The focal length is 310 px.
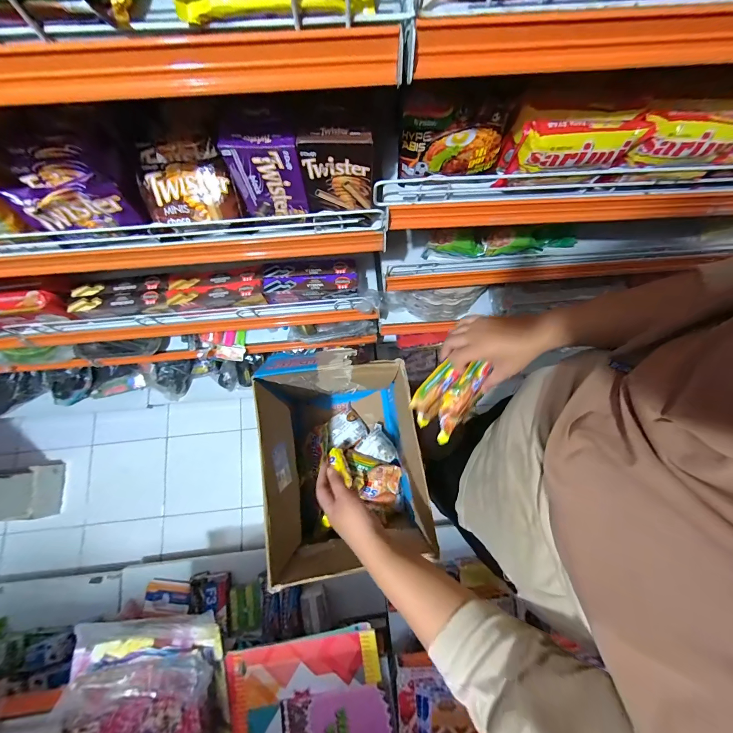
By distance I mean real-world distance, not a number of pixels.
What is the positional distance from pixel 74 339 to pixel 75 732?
31.57 inches

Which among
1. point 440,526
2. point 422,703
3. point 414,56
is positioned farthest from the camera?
point 440,526

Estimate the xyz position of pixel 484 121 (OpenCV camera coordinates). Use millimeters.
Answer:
(140, -291, 369)

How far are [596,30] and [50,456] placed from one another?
1.841m

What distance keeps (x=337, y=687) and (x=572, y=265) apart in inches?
38.59

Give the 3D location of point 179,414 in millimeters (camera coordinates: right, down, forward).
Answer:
(-736, 189, 1226)

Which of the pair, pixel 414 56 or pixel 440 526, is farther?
pixel 440 526

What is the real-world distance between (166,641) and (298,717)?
30.6 centimetres

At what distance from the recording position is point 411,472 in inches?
23.86

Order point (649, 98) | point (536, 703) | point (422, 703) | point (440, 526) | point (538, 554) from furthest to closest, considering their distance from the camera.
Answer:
point (440, 526)
point (422, 703)
point (649, 98)
point (538, 554)
point (536, 703)

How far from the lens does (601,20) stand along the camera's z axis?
251 millimetres

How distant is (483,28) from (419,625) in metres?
0.562

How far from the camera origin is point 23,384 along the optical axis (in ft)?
3.658

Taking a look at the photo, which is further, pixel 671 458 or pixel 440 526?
pixel 440 526

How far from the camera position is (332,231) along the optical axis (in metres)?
0.482

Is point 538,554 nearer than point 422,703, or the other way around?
point 538,554

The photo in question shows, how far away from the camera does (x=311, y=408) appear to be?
87.3 cm

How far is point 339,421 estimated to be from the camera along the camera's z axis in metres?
0.849

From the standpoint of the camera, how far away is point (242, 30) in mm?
245

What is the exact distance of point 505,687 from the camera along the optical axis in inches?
10.87

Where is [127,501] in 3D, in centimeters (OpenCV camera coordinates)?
(-93.1, 52.5, 121.0)

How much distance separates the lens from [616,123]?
1.184 feet

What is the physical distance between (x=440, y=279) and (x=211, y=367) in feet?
2.900
